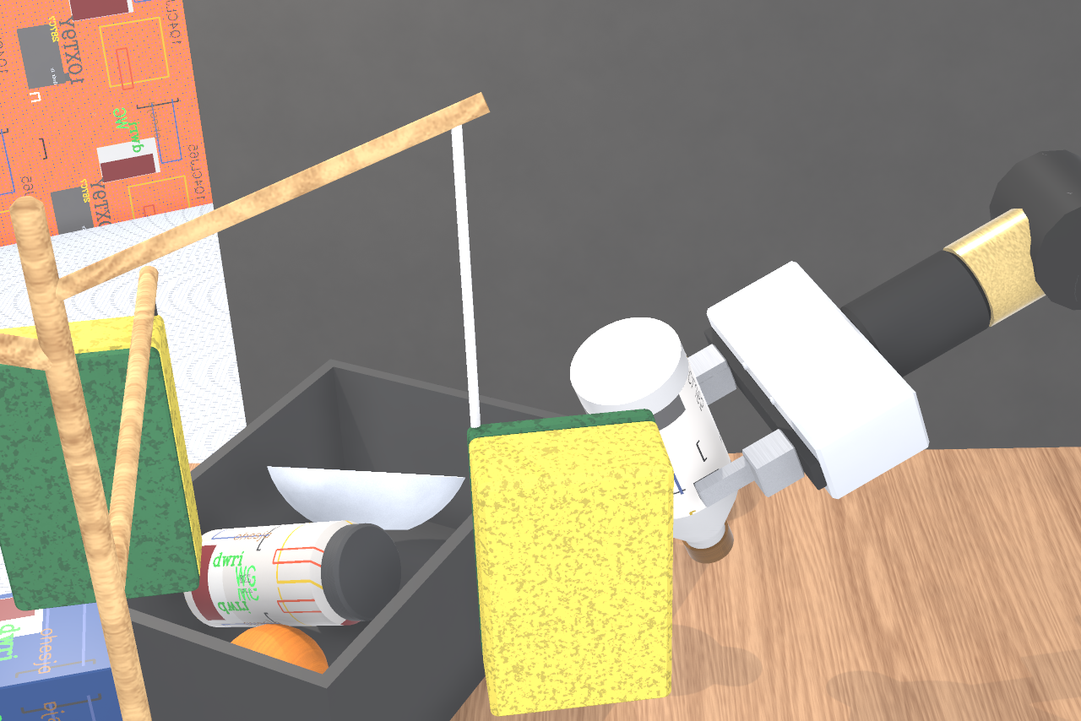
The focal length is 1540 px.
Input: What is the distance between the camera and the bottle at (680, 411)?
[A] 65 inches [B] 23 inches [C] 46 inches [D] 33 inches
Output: [D]
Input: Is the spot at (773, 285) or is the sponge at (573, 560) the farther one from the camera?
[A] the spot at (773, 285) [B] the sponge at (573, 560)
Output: [A]
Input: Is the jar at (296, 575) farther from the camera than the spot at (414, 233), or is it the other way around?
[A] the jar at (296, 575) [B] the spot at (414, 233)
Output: [B]
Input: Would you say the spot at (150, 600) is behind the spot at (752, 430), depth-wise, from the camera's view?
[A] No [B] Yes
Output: [A]
